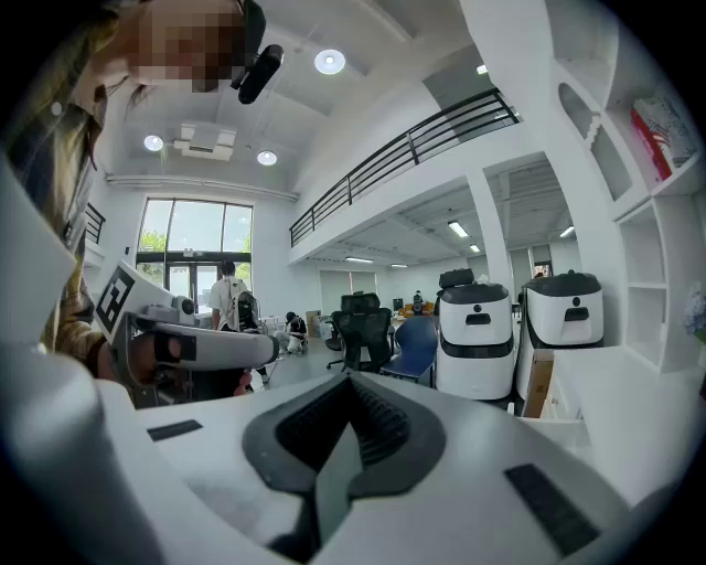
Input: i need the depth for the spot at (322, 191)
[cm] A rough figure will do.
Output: 390 cm
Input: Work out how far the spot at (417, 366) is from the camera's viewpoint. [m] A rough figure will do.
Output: 1.28 m
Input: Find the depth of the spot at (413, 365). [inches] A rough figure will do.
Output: 52 in
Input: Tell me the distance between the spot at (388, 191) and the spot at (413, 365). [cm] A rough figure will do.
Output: 243 cm
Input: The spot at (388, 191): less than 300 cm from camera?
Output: yes
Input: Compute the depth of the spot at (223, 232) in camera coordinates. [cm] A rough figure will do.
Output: 416 cm
